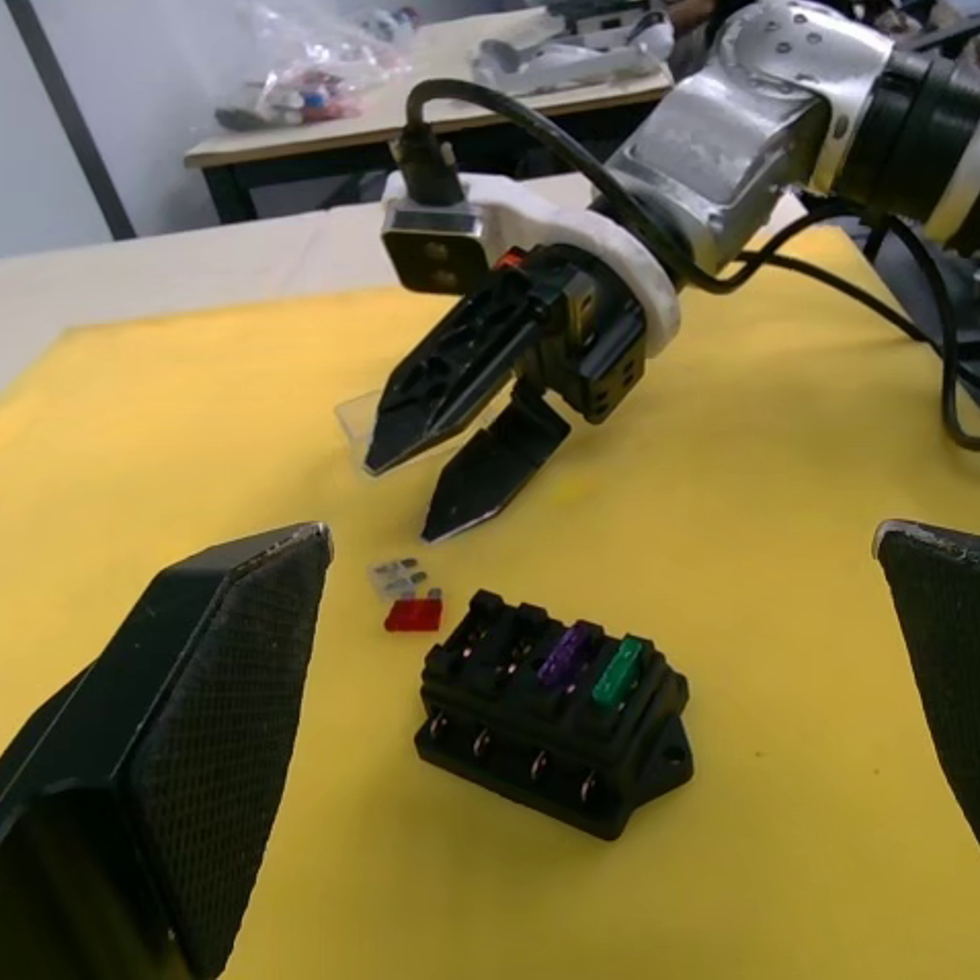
Query: Is the black fuse box at column 554, row 714 small enough across to fit a 2.1 cm opening?
[A] No
[B] Yes
Result: A
Query: Need to know how long the black fuse box at column 554, row 714 is before moving on.
[A] 4.1 cm
[B] 7.4 cm
Result: B
